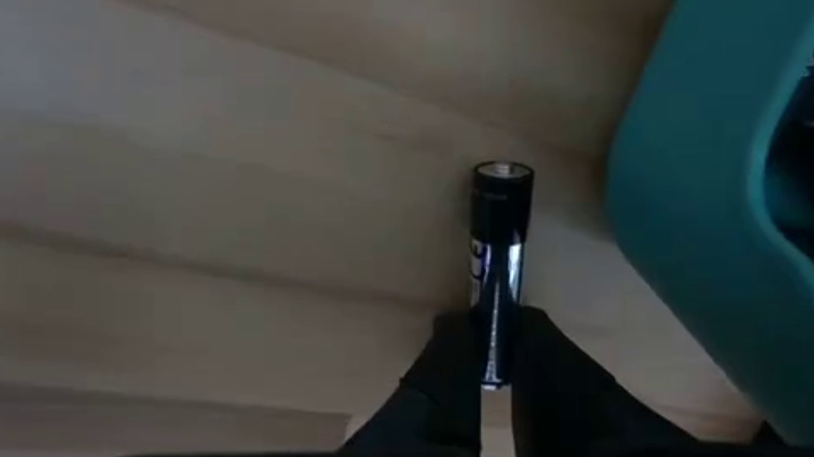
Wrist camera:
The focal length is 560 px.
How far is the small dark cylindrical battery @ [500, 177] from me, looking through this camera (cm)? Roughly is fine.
In camera coordinates, the small dark cylindrical battery @ [500, 177] has a depth of 9 centimetres.
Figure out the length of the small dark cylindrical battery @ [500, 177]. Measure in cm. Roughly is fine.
From one end to the other, the small dark cylindrical battery @ [500, 177] is roughly 4 centimetres.
